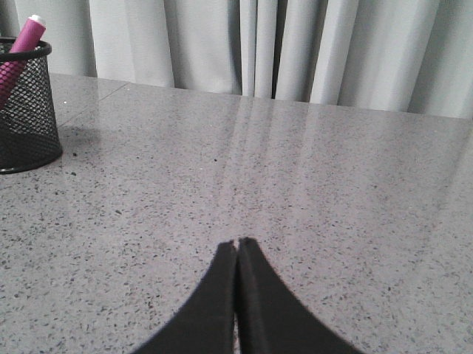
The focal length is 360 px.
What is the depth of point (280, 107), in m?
0.557
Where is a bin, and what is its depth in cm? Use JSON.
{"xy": [26, 110], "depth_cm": 29.8}
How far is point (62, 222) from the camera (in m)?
0.255
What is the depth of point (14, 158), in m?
0.303
